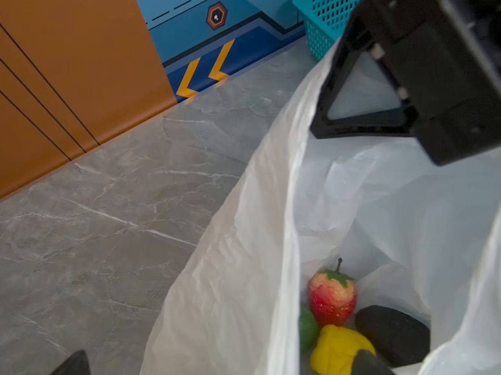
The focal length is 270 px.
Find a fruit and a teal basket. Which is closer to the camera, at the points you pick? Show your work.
Fruit: pixel (331, 288), depth ≈ 33.8 cm
Teal basket: pixel (325, 3), depth ≈ 55.0 cm
Depths: 33.8 < 55.0
Closer: fruit
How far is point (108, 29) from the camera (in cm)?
48.0
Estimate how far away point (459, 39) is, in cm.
7.9
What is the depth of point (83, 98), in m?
0.55
